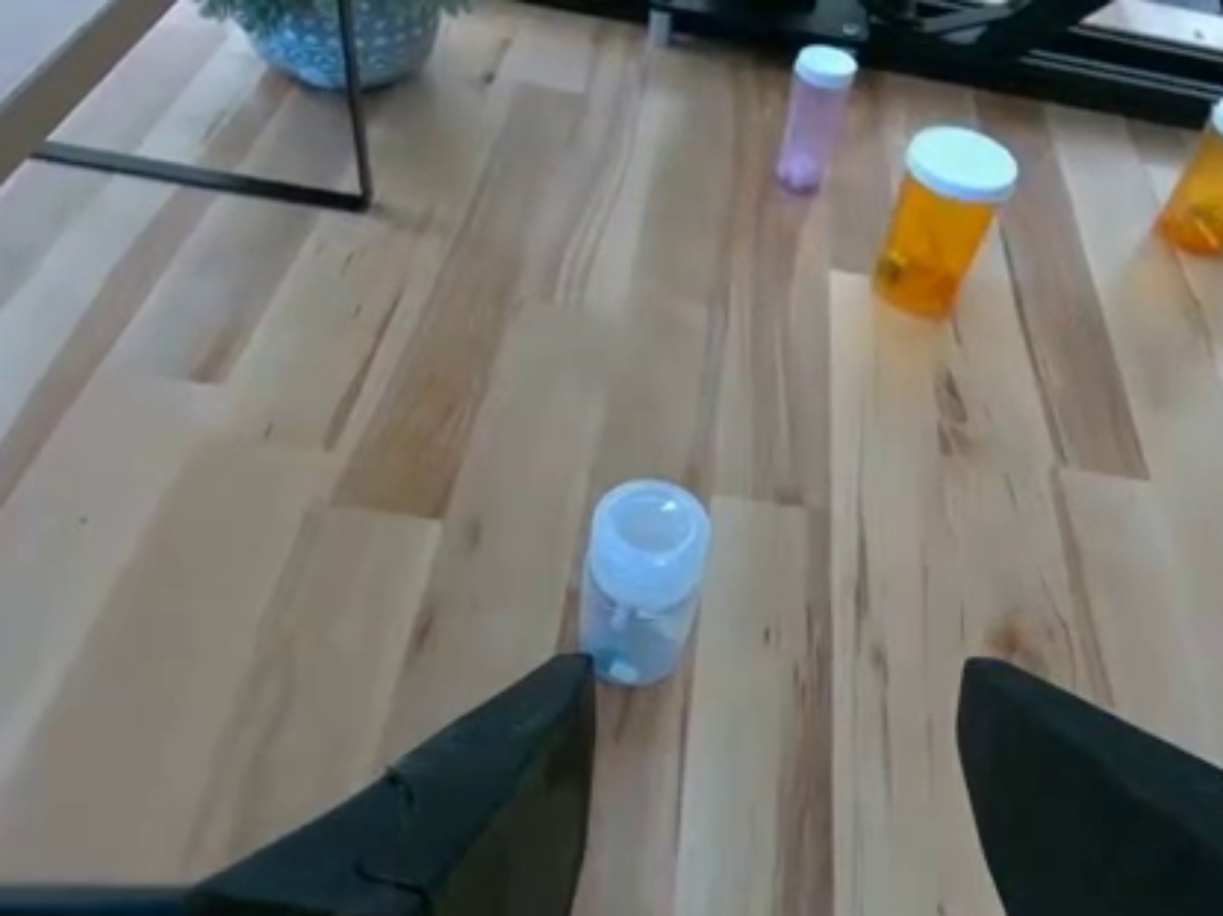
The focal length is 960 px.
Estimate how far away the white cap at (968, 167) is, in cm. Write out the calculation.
True size ≈ 4.7 cm
Opposite edges: (912, 139), (1012, 189)
Apparent size = sqrt((1012 - 912)^2 + (189 - 139)^2) = 112 px
Depth = focal length * true size / apparent size = 960 * 4.7 / 112 = 40.3 cm
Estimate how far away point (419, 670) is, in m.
0.29
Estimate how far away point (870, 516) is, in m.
0.36
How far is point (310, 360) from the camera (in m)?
0.36
